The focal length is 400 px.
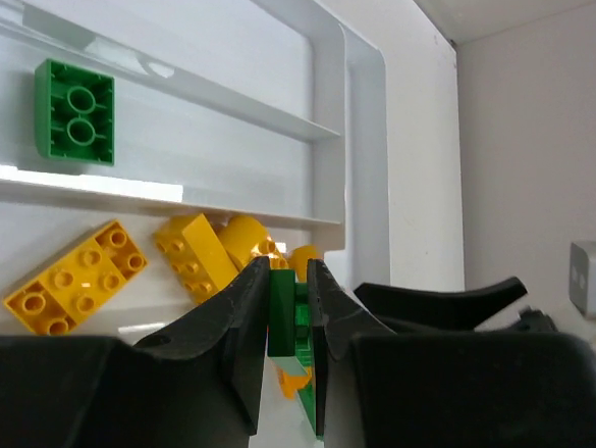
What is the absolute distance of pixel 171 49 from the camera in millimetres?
266

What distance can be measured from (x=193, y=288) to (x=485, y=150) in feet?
2.228

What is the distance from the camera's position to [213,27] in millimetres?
293

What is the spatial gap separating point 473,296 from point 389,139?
0.277 m

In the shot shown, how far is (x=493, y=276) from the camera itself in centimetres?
73.0

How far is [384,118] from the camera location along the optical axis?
0.411 metres

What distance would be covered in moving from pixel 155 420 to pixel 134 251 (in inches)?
7.59

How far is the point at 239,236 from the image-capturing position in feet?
0.855

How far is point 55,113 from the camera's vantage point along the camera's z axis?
19.8 centimetres

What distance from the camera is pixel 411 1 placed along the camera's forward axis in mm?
592

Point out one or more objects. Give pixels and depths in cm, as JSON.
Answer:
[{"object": "green brick", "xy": [281, 319], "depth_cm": 12.7}, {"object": "tray", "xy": [328, 64], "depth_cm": 37.1}]

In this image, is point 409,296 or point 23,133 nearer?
point 23,133

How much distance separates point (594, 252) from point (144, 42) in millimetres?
303

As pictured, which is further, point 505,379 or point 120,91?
point 120,91

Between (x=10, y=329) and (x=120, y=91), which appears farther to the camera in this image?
(x=120, y=91)

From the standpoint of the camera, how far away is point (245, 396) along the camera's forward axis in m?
0.080

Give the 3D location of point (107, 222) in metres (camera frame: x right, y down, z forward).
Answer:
(-0.108, -0.001, 0.228)

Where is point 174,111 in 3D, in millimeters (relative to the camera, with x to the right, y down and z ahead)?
(-81, -74, 265)
